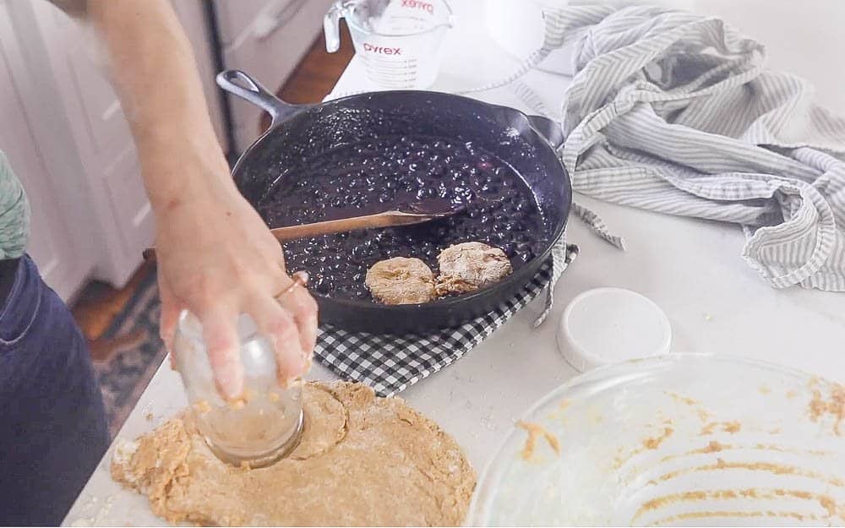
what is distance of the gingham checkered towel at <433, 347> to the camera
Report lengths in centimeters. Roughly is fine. 92 centimeters.
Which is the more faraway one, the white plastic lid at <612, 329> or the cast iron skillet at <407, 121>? The cast iron skillet.
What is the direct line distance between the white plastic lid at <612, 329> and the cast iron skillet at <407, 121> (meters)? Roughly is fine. 0.29 meters.
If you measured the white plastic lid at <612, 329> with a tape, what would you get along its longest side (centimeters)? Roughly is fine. 9 centimeters.
